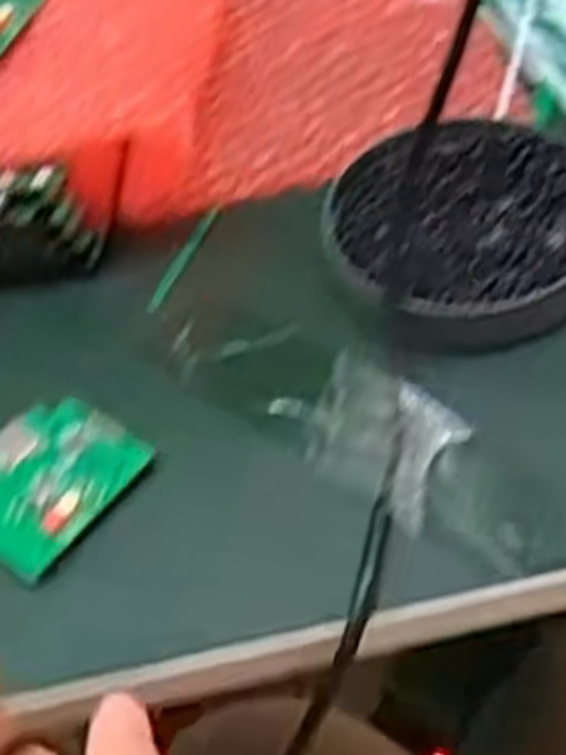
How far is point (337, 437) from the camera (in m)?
0.45
